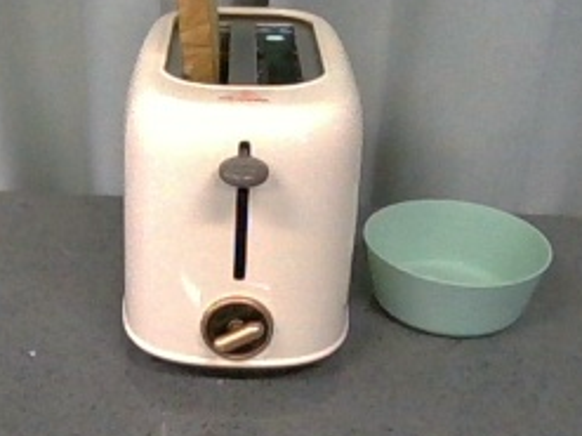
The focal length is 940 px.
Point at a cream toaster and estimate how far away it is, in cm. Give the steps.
Position in the image: (243, 163)
Edge pixels: (125, 187), (356, 190)
Span in the image = √((356 − 125)² + (190 − 187)²) = 231 px
Physical span ≈ 12.1 cm
Distance = focal length × physical span ÷ span in the image = 940 × 12.1 ÷ 231 = 49.2 cm
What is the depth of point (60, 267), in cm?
67.1
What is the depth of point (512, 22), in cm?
66.5
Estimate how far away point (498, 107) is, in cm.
70.1
